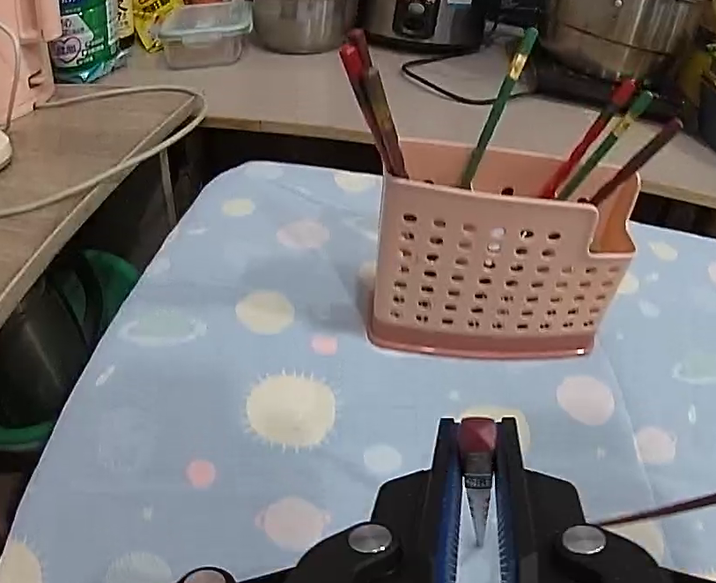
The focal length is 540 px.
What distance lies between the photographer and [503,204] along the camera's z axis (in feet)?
1.042

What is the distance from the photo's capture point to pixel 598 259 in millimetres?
349

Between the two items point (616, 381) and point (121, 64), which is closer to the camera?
point (616, 381)

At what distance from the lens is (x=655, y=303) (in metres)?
0.465

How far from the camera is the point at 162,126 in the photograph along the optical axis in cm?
56.8

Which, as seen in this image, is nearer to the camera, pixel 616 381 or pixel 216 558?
pixel 216 558

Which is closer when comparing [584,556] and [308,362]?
[584,556]

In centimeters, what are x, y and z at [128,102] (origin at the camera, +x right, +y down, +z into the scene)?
(-30.1, -23.1, 61.5)

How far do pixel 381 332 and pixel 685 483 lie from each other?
0.255m

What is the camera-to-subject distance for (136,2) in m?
0.853

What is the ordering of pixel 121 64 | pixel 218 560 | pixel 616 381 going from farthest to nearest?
pixel 121 64 → pixel 616 381 → pixel 218 560

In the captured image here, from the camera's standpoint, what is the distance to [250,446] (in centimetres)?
34.2

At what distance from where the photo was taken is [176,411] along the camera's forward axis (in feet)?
1.172

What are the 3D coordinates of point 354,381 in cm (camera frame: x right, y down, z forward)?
(-0.3, 6.4, 38.5)

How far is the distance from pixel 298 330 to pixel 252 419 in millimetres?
88

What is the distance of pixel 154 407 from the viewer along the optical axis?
1.176ft

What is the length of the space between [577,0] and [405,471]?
0.709 metres

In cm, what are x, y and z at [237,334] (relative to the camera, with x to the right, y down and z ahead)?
(-9.4, 3.3, 41.1)

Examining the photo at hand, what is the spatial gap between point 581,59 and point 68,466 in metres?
0.830

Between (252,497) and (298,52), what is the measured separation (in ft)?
2.415

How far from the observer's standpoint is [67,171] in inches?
19.29

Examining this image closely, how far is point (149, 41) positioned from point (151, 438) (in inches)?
31.09

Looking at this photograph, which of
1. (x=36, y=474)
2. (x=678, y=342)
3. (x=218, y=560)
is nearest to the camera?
(x=218, y=560)
